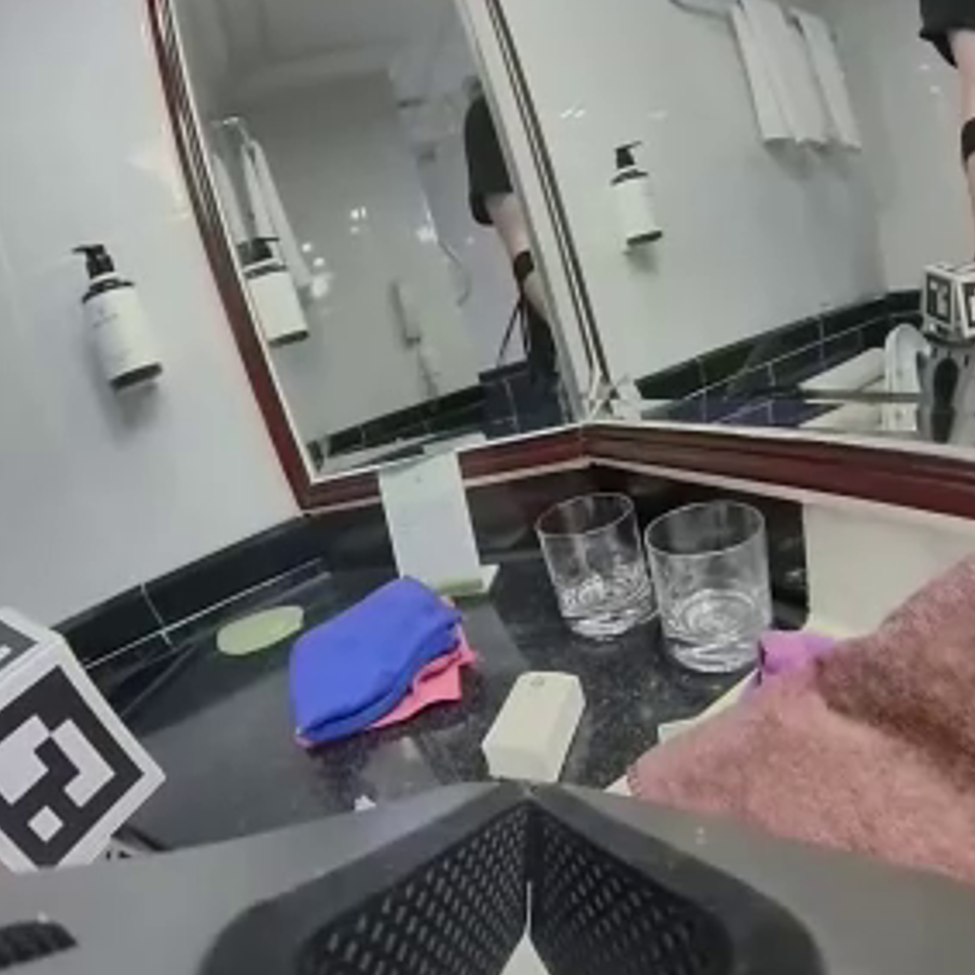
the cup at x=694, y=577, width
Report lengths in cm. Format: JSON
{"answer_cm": 7.2}
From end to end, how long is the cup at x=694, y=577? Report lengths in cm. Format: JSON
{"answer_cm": 11.2}
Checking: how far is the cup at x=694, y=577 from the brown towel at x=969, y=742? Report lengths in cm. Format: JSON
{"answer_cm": 19.5}
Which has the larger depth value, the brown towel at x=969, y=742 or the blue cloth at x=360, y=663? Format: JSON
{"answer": "blue cloth"}
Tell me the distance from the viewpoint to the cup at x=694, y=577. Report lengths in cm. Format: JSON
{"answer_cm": 30.9}
